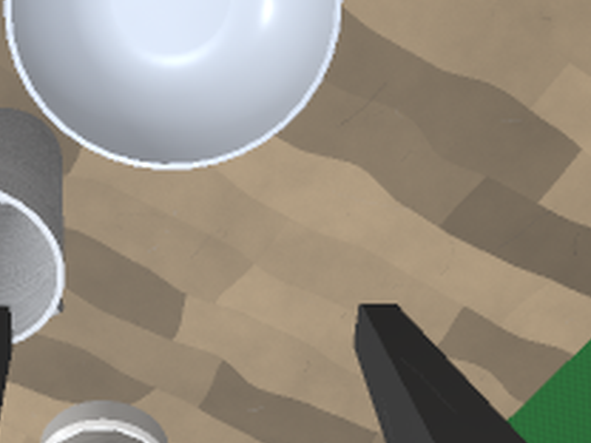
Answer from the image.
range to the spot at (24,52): 34.0 cm
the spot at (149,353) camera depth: 49.6 cm
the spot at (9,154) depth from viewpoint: 33.5 cm
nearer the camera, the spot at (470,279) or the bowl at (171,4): the bowl at (171,4)
